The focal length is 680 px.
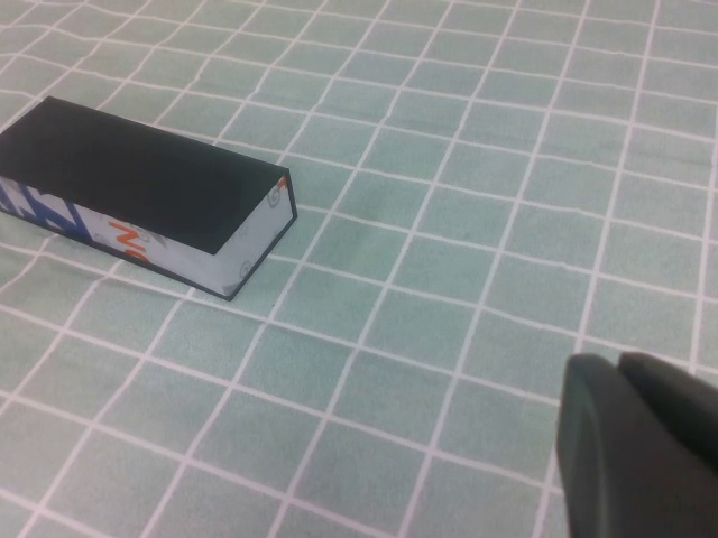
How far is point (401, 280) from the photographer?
36.4cm

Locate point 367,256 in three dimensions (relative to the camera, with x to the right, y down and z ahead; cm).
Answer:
(0.6, -1.5, 37.9)

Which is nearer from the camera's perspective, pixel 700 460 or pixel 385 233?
pixel 700 460

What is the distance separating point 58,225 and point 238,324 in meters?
0.13

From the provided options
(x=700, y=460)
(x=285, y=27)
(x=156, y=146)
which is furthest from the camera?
(x=285, y=27)

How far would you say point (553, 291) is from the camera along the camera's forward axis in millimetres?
347

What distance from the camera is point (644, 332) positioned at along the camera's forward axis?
325 millimetres

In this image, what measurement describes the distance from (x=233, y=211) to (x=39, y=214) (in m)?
0.13

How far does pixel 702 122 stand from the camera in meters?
0.42

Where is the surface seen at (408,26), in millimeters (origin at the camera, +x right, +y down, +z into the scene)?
(41, -202, 537)

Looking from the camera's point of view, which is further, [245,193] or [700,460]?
[245,193]

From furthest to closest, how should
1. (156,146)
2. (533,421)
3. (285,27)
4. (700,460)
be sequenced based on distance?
(285,27)
(156,146)
(533,421)
(700,460)

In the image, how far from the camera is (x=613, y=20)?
0.51 metres

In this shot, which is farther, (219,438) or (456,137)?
(456,137)

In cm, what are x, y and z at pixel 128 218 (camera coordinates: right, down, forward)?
(-11.7, -3.3, 34.9)

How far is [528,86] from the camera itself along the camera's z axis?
46.5cm

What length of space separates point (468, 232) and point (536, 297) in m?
0.06

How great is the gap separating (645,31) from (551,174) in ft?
0.56

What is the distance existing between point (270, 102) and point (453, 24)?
0.16 meters

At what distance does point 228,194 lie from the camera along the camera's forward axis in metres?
0.35

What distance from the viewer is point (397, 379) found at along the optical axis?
1.059ft

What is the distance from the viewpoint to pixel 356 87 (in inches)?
19.32

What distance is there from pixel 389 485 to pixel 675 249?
196 millimetres
